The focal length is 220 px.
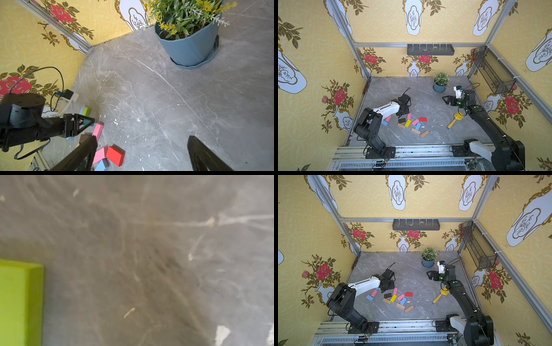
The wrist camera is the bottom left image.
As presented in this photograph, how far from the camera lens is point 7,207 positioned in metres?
0.111

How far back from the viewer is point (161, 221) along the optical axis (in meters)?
0.107

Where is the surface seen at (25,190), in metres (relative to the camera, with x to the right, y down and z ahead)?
(-0.049, -0.029, 0.110)

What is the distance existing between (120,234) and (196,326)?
0.057m

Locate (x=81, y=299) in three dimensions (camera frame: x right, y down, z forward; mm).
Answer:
(-26, 18, 112)

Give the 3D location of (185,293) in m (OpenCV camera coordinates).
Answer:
(0.025, 0.016, 0.109)

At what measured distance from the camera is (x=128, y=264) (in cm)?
11.0

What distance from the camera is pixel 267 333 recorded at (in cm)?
10.7

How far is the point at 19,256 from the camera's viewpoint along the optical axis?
11.3cm

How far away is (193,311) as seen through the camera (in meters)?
0.109

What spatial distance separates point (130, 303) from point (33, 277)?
0.044 meters

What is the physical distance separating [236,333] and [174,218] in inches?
2.52

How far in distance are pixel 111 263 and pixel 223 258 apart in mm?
54

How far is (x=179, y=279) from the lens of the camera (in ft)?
0.356

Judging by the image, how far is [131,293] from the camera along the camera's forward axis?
0.110m

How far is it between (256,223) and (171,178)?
0.045m

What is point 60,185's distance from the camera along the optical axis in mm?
109
